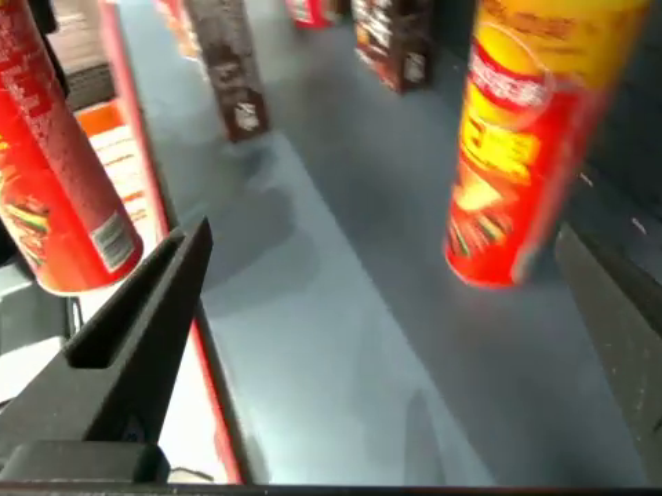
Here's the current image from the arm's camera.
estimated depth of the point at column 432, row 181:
0.412 m.
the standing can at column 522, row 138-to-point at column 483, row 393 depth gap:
0.065 m.
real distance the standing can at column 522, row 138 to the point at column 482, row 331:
0.147 m.
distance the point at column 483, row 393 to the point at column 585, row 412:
0.063 m.
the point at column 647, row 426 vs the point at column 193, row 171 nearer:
The point at column 647, row 426.
